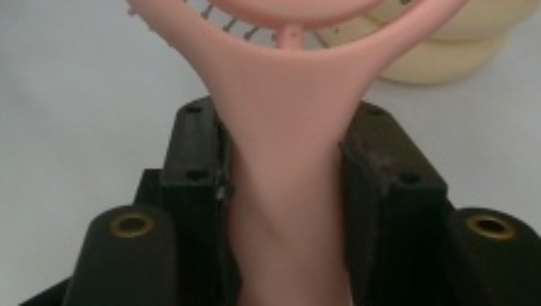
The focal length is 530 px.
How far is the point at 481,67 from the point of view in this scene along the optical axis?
0.265 metres

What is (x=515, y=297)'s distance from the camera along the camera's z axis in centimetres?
6.1

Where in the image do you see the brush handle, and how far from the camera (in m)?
[287,189], 0.085 m

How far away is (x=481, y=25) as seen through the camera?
209 mm

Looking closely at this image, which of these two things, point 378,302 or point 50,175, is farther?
point 50,175

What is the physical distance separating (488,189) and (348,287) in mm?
165

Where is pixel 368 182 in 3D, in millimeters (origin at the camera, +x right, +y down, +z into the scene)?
(14, 4, 80)

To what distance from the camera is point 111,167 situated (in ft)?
0.681

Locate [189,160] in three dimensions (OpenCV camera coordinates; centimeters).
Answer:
(-1.2, 0.1, 8.1)

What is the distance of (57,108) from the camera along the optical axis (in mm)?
214

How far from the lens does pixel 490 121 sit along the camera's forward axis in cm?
25.1

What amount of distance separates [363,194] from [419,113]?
17.5cm

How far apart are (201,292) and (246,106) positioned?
2.8 centimetres

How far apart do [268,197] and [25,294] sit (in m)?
0.135

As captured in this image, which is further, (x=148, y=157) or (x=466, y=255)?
(x=148, y=157)

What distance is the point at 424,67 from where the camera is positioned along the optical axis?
9.12 inches

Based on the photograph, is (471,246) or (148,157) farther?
(148,157)

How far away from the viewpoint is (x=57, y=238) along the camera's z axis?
0.630 ft
